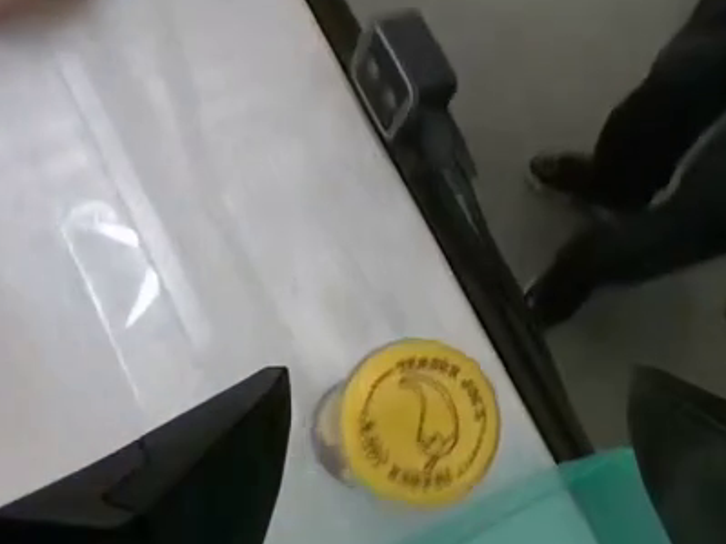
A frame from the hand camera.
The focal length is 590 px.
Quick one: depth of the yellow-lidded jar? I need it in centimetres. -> It's 16.7cm away.
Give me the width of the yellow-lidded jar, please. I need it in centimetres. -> Best guess: 4.9cm.
